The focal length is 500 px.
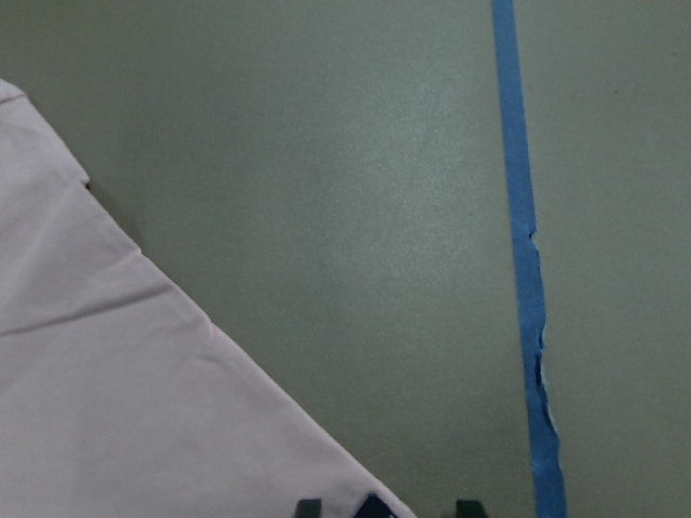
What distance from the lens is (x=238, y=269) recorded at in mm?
179

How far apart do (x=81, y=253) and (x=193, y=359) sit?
57mm

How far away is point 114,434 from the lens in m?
0.158

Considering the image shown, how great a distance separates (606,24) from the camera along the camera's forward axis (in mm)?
226

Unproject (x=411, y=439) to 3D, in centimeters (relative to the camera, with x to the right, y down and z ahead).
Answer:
(2.1, 5.9, 16.2)

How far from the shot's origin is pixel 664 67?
0.219 meters

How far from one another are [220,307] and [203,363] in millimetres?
20

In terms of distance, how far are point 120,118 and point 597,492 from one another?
0.218 m

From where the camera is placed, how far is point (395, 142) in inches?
7.86

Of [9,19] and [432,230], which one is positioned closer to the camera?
[432,230]

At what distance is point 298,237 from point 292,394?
5.6 cm

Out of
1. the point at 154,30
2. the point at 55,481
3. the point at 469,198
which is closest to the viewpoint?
the point at 55,481

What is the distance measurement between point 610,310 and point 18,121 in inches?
9.19

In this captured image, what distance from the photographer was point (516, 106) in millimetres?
208

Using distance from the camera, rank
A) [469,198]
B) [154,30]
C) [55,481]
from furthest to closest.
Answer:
[154,30] → [469,198] → [55,481]

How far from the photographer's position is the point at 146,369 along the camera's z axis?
0.165 meters

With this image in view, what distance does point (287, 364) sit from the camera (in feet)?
0.552

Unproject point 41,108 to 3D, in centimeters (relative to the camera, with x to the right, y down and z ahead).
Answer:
(-12.2, -5.9, 19.8)

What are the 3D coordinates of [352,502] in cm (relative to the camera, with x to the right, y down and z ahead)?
(0.2, 7.6, 15.5)

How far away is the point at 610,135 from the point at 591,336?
0.086 m

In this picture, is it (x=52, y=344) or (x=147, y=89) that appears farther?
(x=147, y=89)

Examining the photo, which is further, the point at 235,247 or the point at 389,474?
the point at 235,247

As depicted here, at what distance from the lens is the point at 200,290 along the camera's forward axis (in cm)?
17.6
